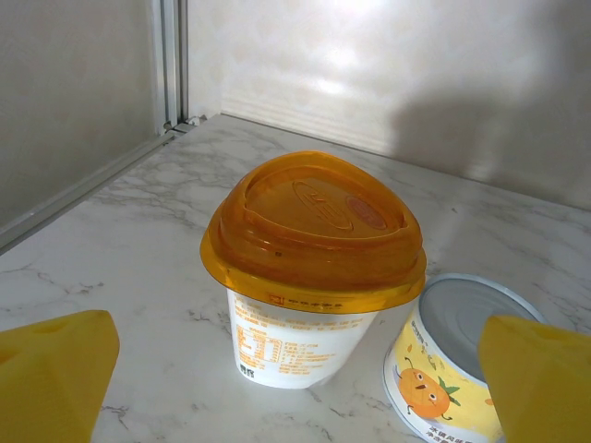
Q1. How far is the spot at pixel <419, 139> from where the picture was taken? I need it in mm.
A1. 469 millimetres

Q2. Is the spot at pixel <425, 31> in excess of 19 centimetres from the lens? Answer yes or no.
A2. yes

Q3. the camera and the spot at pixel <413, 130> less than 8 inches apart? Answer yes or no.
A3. no

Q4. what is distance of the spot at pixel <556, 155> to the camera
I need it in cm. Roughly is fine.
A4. 43 centimetres

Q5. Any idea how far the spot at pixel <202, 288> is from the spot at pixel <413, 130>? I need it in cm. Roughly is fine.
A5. 34 centimetres

